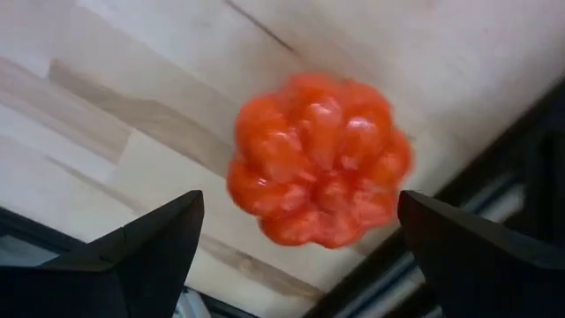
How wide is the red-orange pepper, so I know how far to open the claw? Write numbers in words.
seven centimetres
